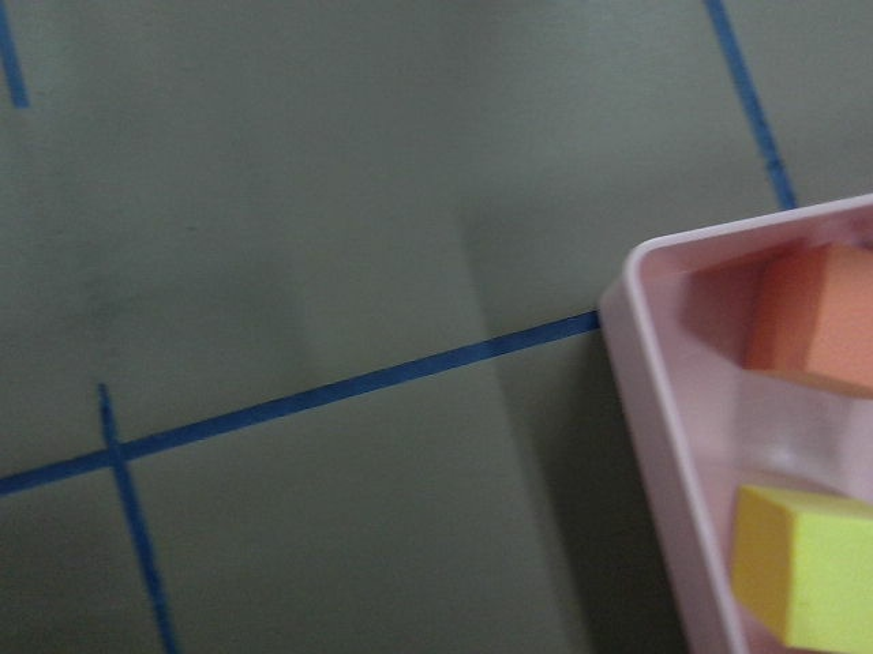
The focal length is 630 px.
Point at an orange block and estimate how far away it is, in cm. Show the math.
Position in the image: (810, 339)
Opposite edges: (807, 383), (835, 244)
Apparent size = sqrt((835 - 807)^2 + (383 - 244)^2) = 142 px
Actual size ≈ 7.0 cm
Depth = focal length * actual size / apparent size = 630 * 7.0 / 142 = 31.1 cm
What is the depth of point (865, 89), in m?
0.352
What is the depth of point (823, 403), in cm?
34.0
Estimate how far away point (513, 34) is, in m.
0.356
